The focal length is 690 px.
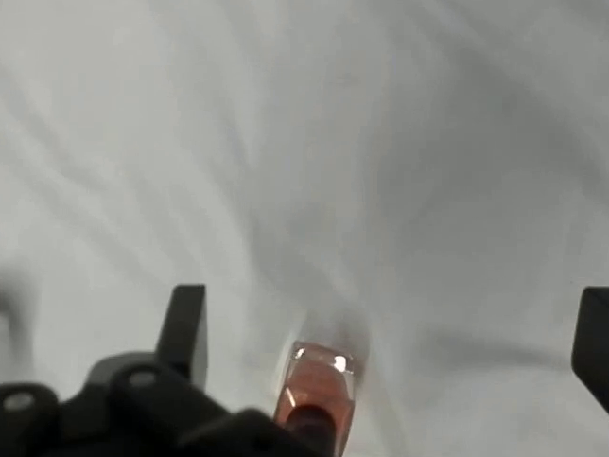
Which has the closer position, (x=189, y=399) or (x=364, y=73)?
(x=189, y=399)

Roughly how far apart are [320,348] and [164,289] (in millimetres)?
70

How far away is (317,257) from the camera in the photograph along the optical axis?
0.28 meters

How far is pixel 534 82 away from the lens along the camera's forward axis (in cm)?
26.3

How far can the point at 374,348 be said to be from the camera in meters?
0.29

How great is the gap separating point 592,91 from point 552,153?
0.03 meters

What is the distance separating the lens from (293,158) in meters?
0.28

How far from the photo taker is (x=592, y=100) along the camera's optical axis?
0.26 metres

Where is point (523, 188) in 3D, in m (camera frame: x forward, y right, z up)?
(0.272, 0.084, 0.015)

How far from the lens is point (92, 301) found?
0.30m

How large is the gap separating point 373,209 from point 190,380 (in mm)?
162

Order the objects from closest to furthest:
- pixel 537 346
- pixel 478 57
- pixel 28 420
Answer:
pixel 28 420 → pixel 478 57 → pixel 537 346

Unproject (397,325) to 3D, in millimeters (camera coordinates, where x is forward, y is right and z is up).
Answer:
(287, 38, -39)

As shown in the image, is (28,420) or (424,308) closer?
(28,420)

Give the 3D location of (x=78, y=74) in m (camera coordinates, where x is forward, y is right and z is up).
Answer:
(0.276, -0.092, 0.063)

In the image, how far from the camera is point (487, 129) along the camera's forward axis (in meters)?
0.27

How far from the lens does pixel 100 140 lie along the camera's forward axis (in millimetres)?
281

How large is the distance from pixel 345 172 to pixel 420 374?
0.293ft

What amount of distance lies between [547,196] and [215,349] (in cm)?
14.8

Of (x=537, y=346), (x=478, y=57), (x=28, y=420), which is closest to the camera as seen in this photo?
(x=28, y=420)

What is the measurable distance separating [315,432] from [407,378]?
0.165ft

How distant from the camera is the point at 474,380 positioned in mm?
290

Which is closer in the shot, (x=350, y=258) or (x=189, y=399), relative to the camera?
(x=189, y=399)
